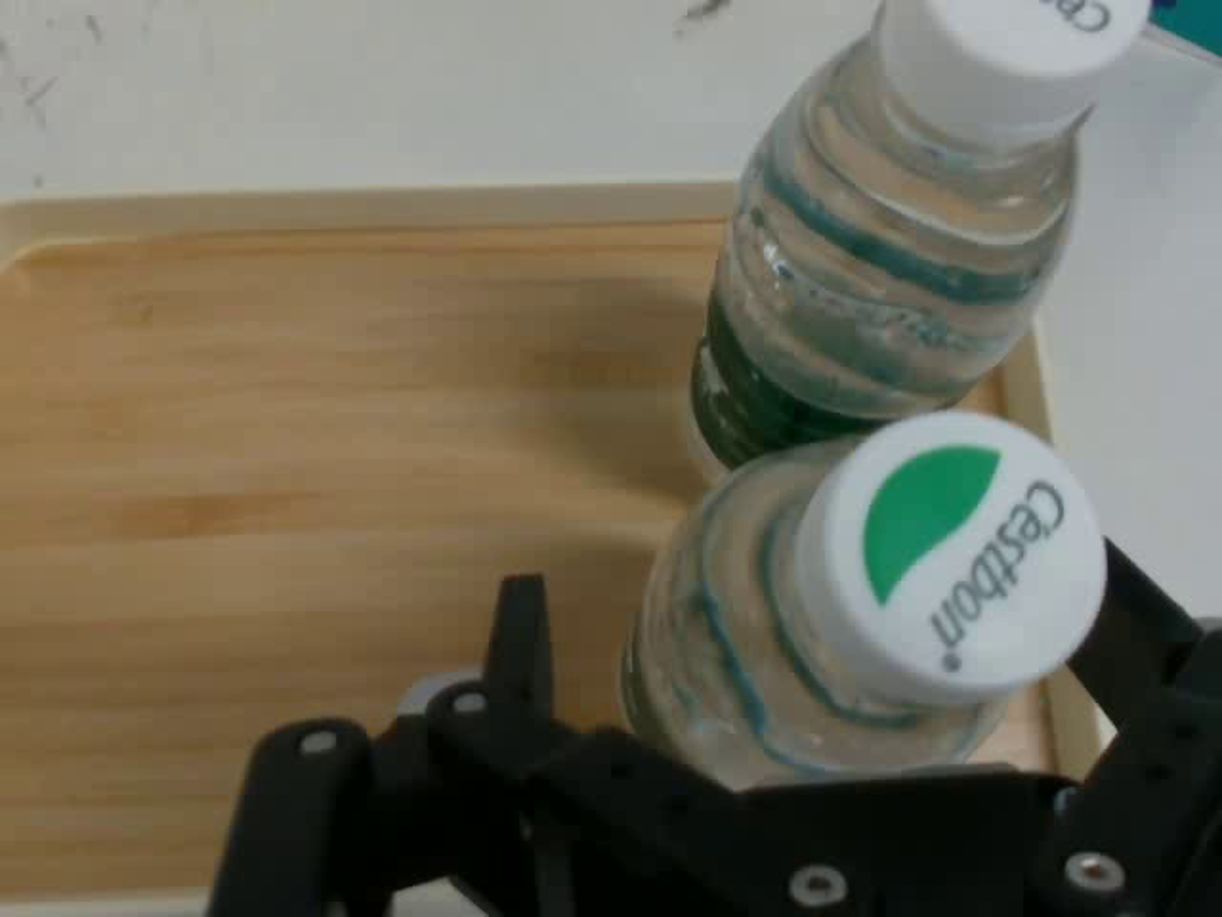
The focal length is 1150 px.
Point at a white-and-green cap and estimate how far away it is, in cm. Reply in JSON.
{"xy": [951, 562], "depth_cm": 13.7}
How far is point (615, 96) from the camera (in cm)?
36.2
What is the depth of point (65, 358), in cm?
32.6
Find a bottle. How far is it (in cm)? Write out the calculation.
Location: (898, 230)
Endpoints: (745, 170), (1048, 282)
Size in pixels = √((1048 - 745)² + (282 - 170)²) = 323 px
Physical size ≈ 5.7 cm
Distance = focal length · physical size / size in pixels = 1150 · 5.7 / 323 = 20.3 cm
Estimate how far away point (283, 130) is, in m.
0.35
